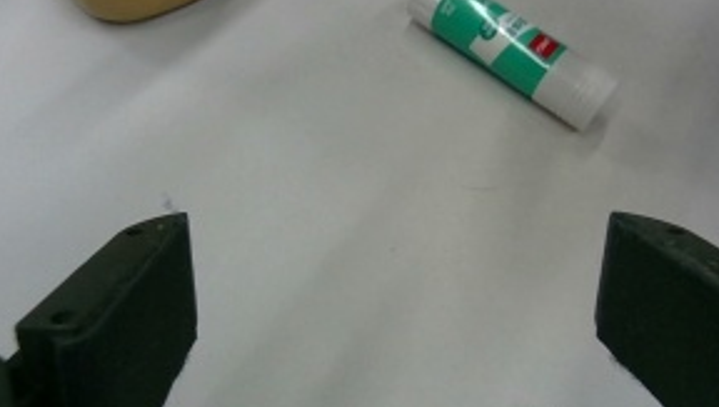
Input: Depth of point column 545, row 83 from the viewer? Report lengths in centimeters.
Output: Roughly 23 centimeters.
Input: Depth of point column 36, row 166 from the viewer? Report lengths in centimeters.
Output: Roughly 20 centimeters.
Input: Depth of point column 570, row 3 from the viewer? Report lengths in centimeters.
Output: Roughly 28 centimeters.
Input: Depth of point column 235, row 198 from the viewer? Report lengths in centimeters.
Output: Roughly 21 centimeters.
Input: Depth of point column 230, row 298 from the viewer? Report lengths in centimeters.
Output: Roughly 19 centimeters.
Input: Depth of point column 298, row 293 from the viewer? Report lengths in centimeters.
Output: Roughly 19 centimeters.
